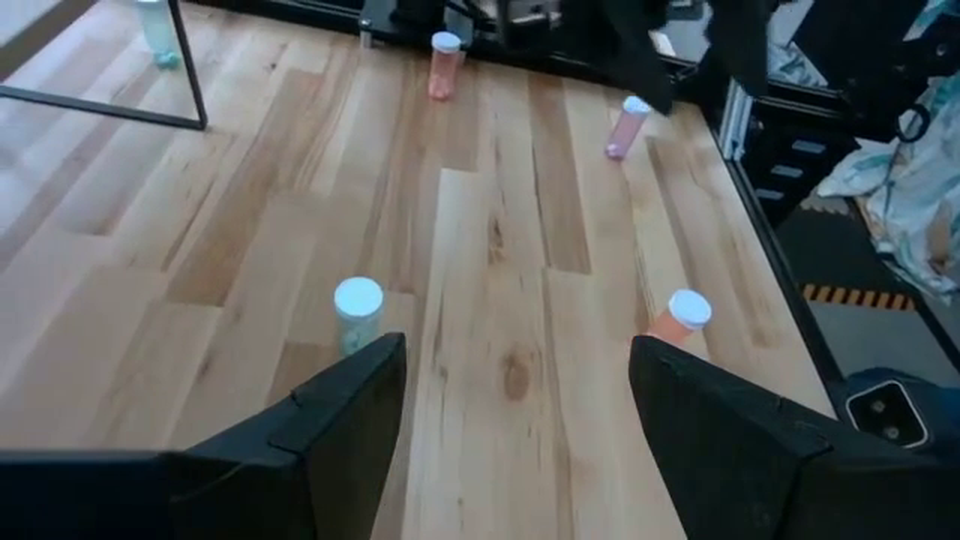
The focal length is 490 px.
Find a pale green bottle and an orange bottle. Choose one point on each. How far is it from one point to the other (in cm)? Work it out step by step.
Pale green bottle: at (357, 312), depth ≈ 26.5 cm
Orange bottle: at (683, 317), depth ≈ 31.3 cm
Difference in the image plane ≈ 19.8 cm
Depth difference = 31.3 − 26.5 = 4.8 cm
Total distance = √(difference in the image plane² + depth difference²) = √(19.8² + 4.8²) = 20.4 cm
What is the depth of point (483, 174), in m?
0.45
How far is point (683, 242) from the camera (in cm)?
44.7
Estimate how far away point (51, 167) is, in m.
0.36
